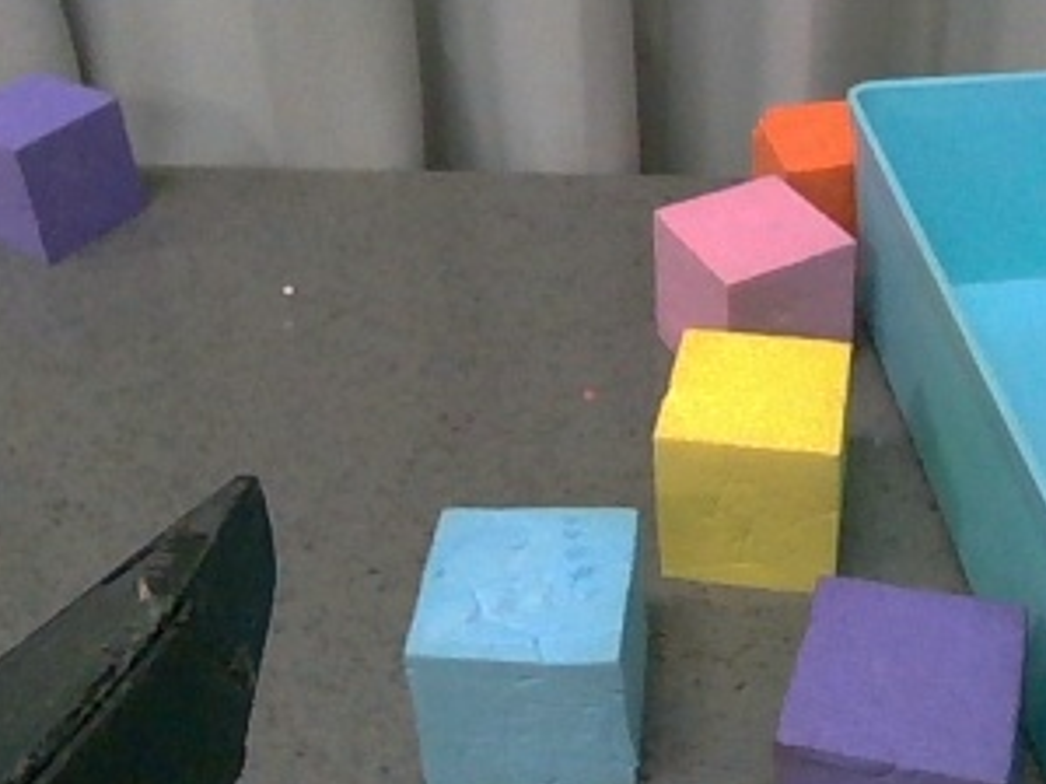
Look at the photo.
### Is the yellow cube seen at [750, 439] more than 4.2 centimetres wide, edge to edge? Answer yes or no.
Yes

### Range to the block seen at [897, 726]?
Looks like 34.6 centimetres.

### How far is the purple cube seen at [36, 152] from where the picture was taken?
Its depth is about 62.4 centimetres.

